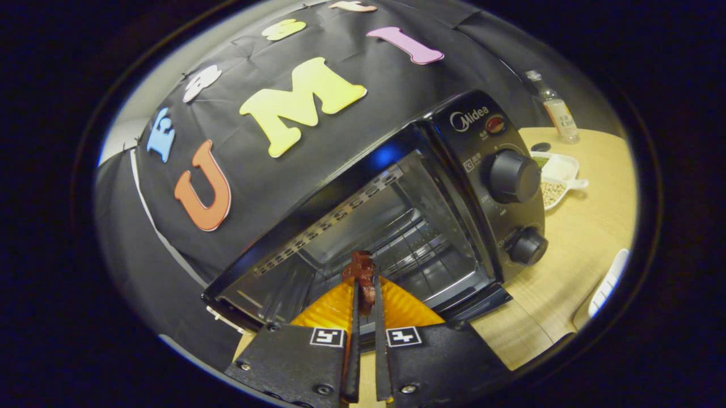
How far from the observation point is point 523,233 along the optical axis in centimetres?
9.4

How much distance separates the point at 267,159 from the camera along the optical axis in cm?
45.0

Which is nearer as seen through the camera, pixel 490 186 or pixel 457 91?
pixel 490 186

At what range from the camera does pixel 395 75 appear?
1.333 feet

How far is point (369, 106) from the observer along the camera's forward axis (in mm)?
434

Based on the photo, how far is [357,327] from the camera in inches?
2.89

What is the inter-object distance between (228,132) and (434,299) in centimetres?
71.0

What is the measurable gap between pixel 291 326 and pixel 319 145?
0.47 meters

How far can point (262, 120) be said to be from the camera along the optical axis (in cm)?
42.6

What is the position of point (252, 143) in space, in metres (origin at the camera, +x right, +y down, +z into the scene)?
(-0.349, -0.222, 0.437)

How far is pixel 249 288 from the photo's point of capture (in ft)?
0.56

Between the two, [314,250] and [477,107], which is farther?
[314,250]

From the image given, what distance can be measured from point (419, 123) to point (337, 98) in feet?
1.57

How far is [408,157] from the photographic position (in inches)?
3.65

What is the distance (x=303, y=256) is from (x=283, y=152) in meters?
0.33

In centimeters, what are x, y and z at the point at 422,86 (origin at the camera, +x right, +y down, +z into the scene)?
(16.5, -42.3, 41.8)

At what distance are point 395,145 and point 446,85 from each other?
583mm

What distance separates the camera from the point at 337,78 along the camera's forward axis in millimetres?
411

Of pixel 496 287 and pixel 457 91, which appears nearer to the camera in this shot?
pixel 496 287

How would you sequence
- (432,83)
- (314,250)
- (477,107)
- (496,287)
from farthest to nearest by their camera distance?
(432,83) → (314,250) → (496,287) → (477,107)

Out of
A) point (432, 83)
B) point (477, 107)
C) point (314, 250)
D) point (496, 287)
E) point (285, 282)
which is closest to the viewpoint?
point (477, 107)

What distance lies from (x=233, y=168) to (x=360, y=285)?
56.1 cm

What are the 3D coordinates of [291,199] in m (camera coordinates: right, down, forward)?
(-0.211, -0.023, 0.473)
